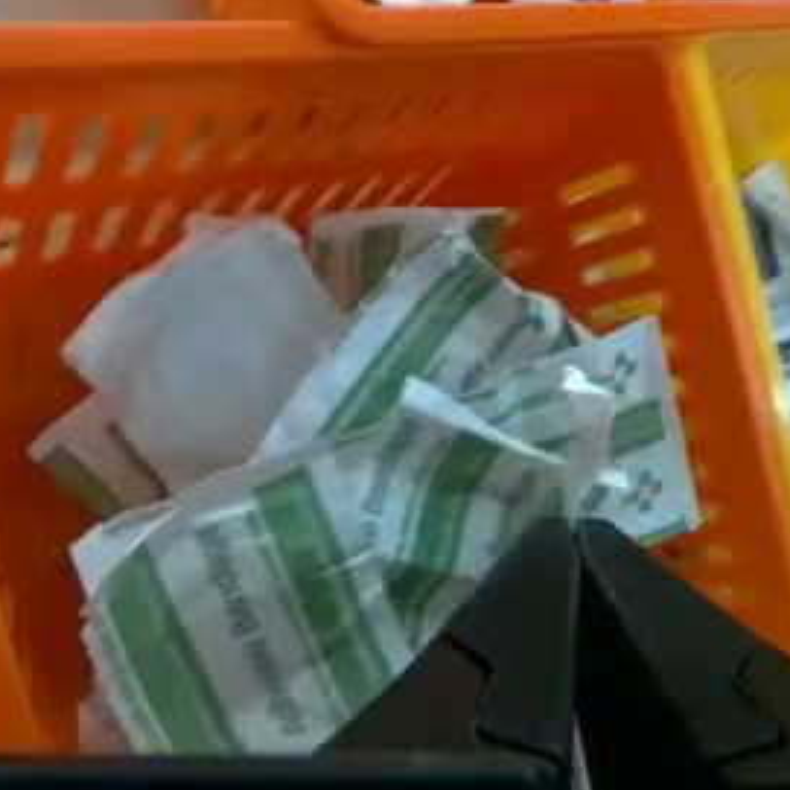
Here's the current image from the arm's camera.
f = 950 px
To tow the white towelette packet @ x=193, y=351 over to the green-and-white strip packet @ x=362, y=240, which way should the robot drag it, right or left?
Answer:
right
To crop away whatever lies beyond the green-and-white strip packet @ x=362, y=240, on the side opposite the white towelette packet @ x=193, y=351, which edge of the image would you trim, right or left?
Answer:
right
